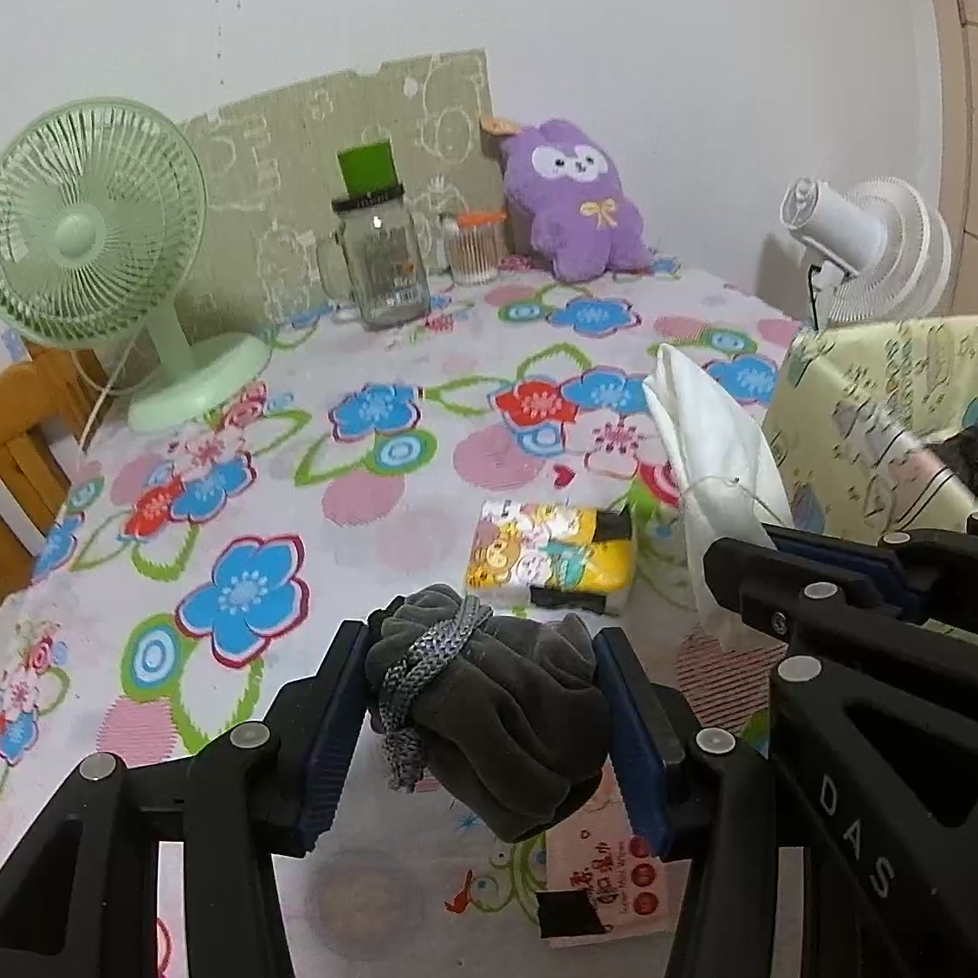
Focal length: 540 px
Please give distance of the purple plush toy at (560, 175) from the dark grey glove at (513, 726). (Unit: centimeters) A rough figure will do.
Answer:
Roughly 57 cm.
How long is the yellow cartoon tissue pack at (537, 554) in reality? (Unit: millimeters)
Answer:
73 mm or so.
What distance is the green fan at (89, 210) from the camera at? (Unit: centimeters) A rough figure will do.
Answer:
28 cm, roughly.
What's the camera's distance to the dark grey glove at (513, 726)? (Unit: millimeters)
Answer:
I'd estimate 97 mm.
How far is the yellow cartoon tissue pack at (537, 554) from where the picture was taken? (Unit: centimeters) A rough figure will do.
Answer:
23 cm.
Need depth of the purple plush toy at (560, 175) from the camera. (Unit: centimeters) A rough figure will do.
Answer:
I'd estimate 50 cm.
